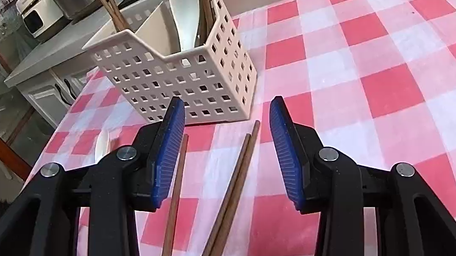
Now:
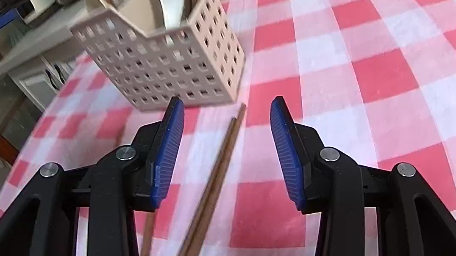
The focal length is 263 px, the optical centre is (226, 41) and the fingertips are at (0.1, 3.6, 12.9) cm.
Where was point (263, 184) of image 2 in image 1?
[278, 197]
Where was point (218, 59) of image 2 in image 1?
[233, 78]
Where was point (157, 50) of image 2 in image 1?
[174, 71]
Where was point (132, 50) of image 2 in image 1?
[149, 72]
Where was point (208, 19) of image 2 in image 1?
[223, 41]
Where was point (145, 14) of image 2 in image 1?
[161, 35]
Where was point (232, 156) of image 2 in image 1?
[248, 171]
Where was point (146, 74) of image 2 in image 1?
[163, 94]
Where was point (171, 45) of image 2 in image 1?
[188, 66]
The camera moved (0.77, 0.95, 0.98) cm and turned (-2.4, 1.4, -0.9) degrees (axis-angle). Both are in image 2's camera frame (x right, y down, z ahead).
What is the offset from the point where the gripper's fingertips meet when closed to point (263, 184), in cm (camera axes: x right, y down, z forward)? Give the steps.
Same point in image 1: (278, 197)
Lens distortion: too large to triangulate
Depth by eye ≈ 18.4 cm
Right of the camera ≈ 3.0 cm
Down from the camera ≈ 11.3 cm
From the fingertips = (right, down, depth) − fingertips = (3.0, 11.3, 18.4) − (0.1, 3.6, 12.9) = (2.9, 7.7, 5.5) cm
Is that point where the fingertips would close? no
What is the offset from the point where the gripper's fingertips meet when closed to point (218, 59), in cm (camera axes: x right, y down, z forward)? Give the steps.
Same point in image 1: (233, 78)
Lens distortion: small
Corrected for the turn = (233, 78) rotated by (2.4, -1.4, 0.9) degrees = (226, 67)
Parallax in x = 226 − 218 = 8 px, too small to triangulate
Depth by eye ≈ 25.4 cm
Right of the camera = (x − centre x) × depth ÷ focal length = (218 − 226) × 25.4 ÷ 263 = -0.8 cm
Down from the camera = (y − centre y) × depth ÷ focal length = (59 − 41) × 25.4 ÷ 263 = 1.7 cm
From the fingertips = (right, down, depth) − fingertips = (-0.8, 1.7, 25.4) − (0.1, 3.6, 12.9) = (-0.9, -1.9, 12.5) cm
Is that point where the fingertips would close? no
